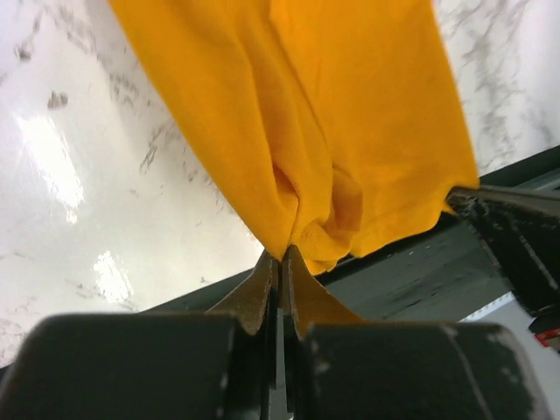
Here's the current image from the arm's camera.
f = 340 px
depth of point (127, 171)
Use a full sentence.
The distance from the camera to point (127, 171) comes out to 8 inches.
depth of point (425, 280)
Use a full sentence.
The distance from the camera to point (425, 280) comes out to 13 inches.
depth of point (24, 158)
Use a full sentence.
The distance from the camera to point (24, 158) comes out to 7 inches.
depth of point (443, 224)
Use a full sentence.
The distance from the camera to point (443, 224) comes out to 13 inches.
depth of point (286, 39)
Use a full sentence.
The distance from the camera to point (286, 39) comes out to 8 inches.
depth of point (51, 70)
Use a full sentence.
The distance from the camera to point (51, 70) comes out to 7 inches.
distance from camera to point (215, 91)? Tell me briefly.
The depth of point (215, 91) is 8 inches.
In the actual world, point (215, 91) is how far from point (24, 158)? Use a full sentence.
The real-world distance between point (215, 91) and point (24, 158) is approximately 4 inches.
